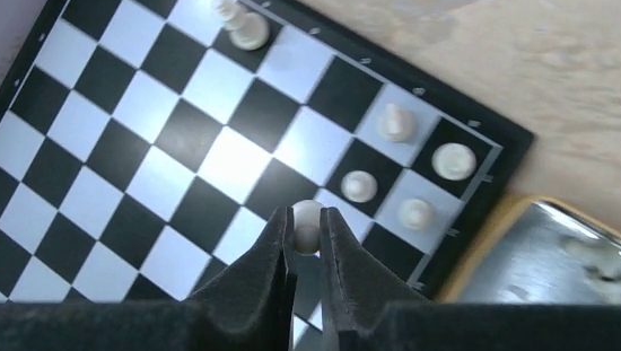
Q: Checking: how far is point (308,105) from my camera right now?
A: 25.8 cm, roughly.
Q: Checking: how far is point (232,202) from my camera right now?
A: 26.6 cm, roughly.
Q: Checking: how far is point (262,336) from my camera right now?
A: 6.0 cm, roughly.
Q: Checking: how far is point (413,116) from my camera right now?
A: 24.7 cm, roughly.
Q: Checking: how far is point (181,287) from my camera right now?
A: 27.1 cm, roughly.
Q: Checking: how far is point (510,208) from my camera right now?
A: 21.5 cm, roughly.
